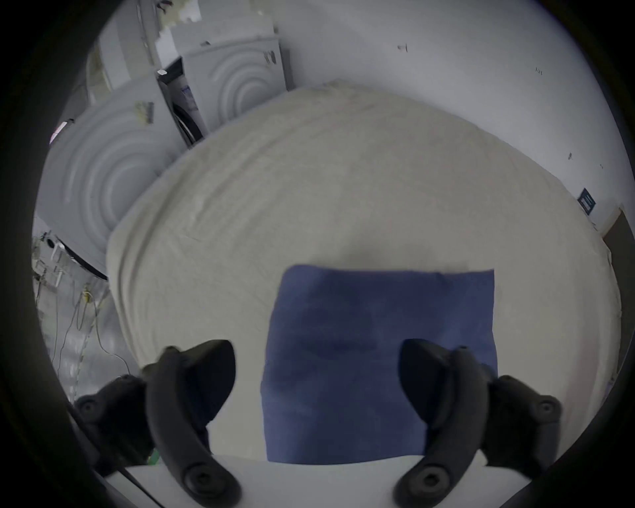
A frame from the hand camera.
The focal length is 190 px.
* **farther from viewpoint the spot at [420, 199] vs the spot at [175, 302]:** the spot at [420, 199]
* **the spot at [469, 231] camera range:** 209 millimeters
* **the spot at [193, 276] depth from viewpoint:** 215 millimeters
